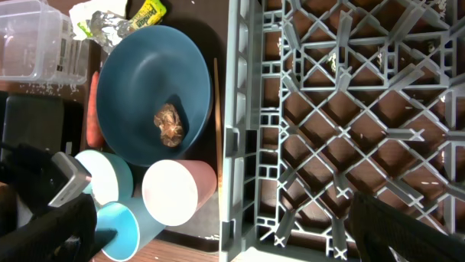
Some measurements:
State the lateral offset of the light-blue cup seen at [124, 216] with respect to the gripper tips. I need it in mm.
left 140
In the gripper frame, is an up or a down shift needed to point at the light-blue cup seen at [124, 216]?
down
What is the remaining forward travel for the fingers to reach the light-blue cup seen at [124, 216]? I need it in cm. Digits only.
19
